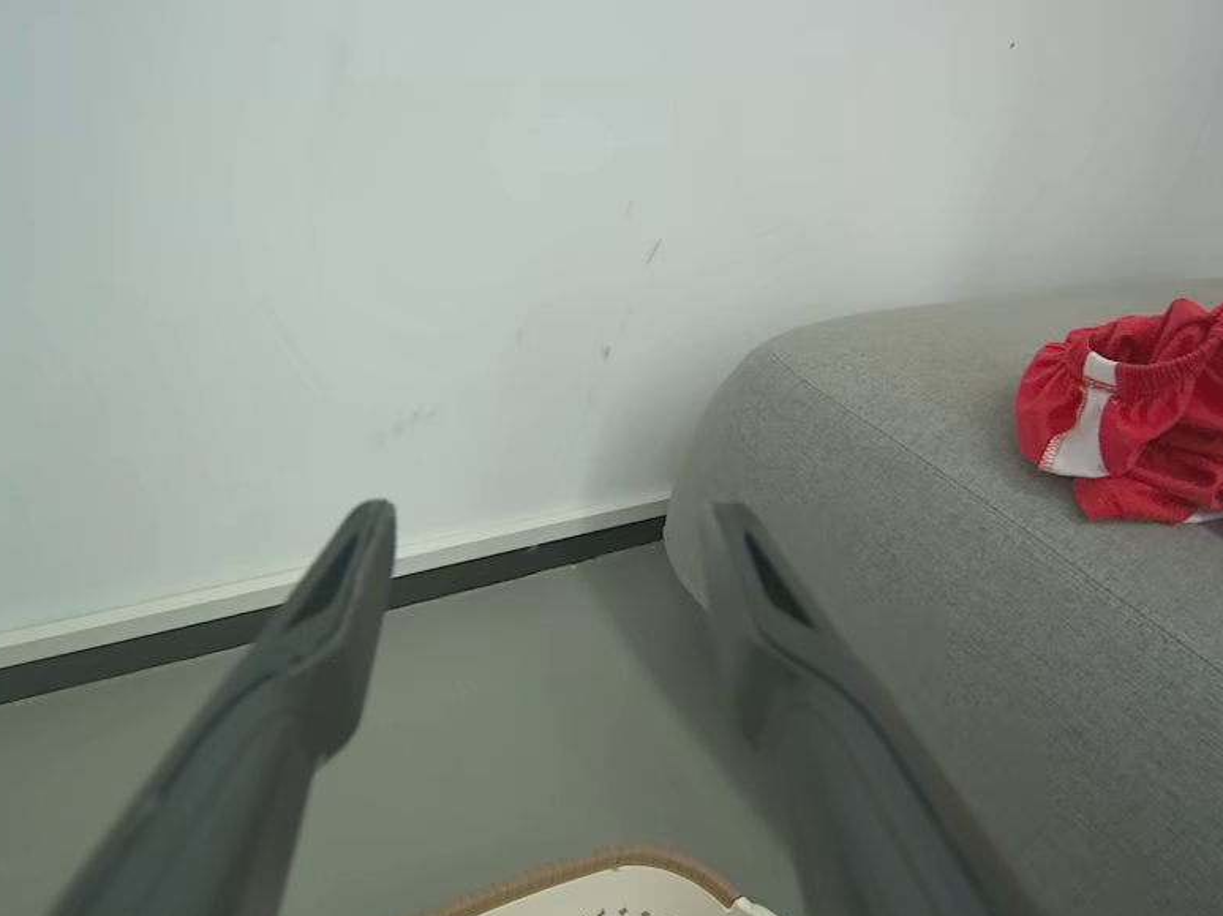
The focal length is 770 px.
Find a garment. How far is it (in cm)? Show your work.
Location: (1168, 412)
Edges: (1167, 521), (1217, 309)
Size in the image = √((1217 - 1167)² + (521 - 309)²) = 218 px
True size ≈ 11.2 cm
Distance = focal length · true size / size in the image = 770 · 11.2 / 218 = 39.6 cm
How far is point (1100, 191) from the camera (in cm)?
88.1
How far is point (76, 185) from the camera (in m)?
0.433
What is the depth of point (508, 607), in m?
0.754
